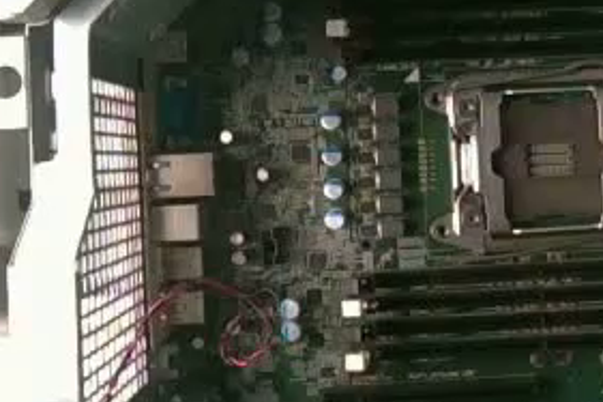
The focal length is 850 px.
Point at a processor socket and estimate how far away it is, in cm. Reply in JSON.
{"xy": [550, 147], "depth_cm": 36.1}
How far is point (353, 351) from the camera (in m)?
0.348
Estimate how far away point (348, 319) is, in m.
0.352
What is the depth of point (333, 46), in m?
0.359
